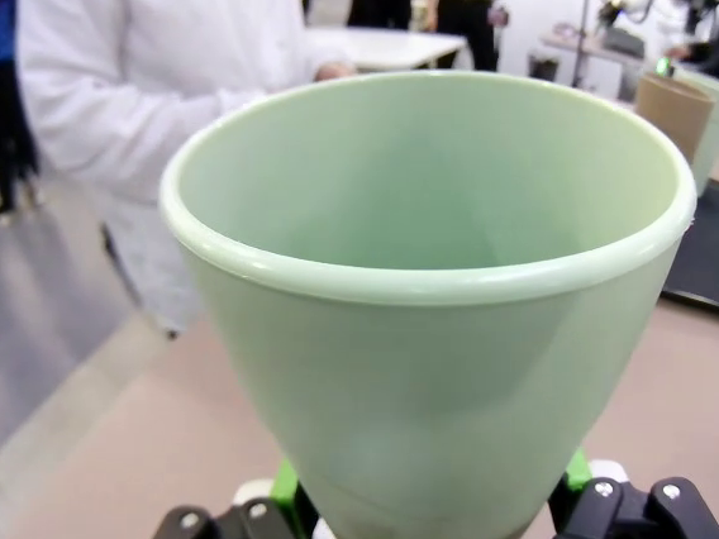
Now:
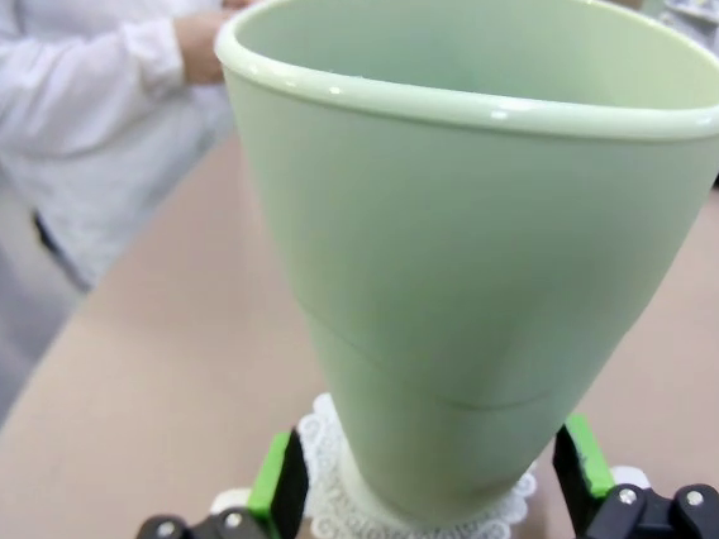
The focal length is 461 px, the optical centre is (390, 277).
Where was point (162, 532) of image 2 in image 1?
on the gripper
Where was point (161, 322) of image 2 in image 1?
[226, 389]
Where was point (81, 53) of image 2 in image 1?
[177, 111]
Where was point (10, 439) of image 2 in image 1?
[77, 459]
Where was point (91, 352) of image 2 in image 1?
[161, 402]
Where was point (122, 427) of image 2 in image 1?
[181, 472]
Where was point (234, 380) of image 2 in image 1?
[281, 453]
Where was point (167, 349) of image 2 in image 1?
[228, 415]
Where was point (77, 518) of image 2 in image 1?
[130, 536]
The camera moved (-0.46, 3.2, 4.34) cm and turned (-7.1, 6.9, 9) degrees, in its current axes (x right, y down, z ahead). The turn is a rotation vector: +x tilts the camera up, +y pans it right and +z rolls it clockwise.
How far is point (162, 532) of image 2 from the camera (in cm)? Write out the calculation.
In image 1: it moves with the camera, so can't triangulate
Estimated depth ≈ 7.7 cm
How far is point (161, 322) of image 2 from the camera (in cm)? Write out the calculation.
In image 1: (226, 389)
Lens distortion: too large to triangulate
Estimated depth ≈ 22.4 cm
